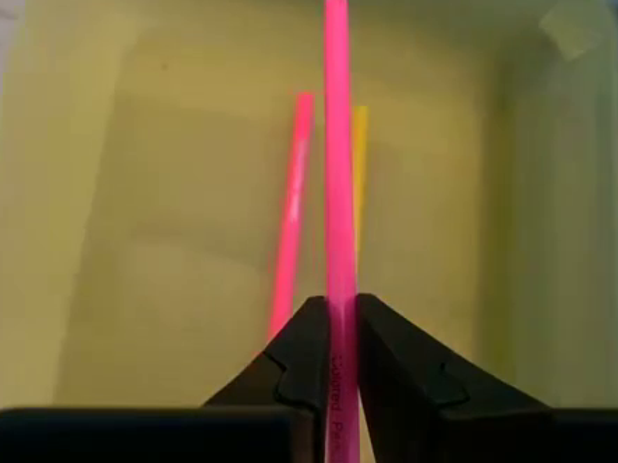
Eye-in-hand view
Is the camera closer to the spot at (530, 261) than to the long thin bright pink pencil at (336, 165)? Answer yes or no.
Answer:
No.
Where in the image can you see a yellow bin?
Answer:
(516, 262)
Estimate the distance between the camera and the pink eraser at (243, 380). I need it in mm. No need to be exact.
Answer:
Can't see any pink eraser.
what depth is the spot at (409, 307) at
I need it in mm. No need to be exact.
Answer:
192
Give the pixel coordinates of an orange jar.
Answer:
No orange jar in view.
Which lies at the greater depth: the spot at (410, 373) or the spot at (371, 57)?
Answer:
spot at (371, 57)
